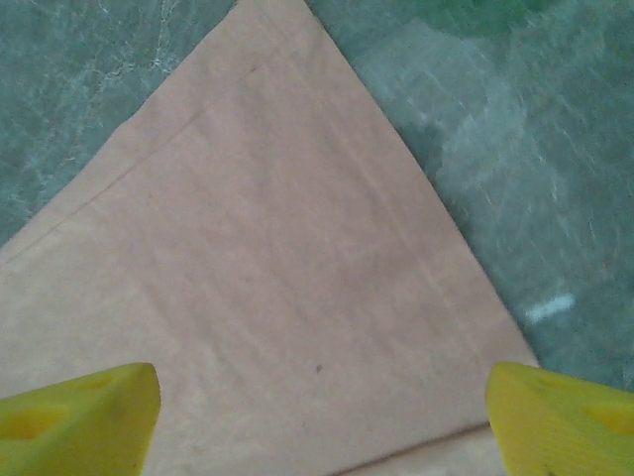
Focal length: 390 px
Of point (93, 301) and point (108, 374), the one farther from the camera is point (93, 301).
Along the camera's viewing axis, point (367, 332) is 22 centimeters out.
The picture puts point (278, 368) at a depth of 24 centimeters.
